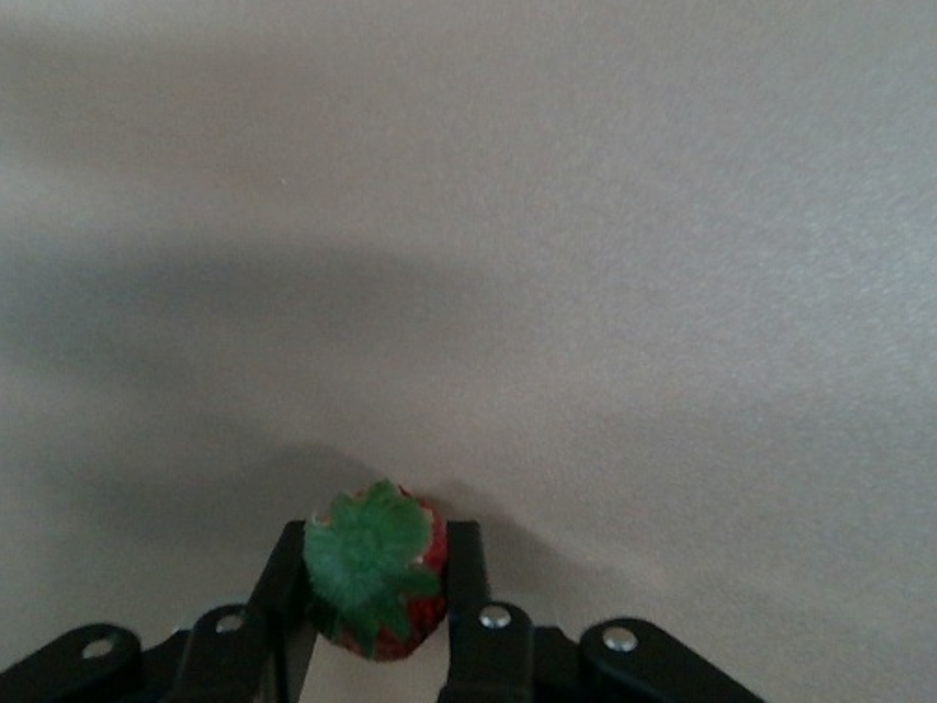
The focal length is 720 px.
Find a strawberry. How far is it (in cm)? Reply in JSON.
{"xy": [375, 571], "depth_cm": 13.1}
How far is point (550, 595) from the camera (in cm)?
16.6
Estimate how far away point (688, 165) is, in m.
0.16
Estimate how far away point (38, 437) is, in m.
0.18
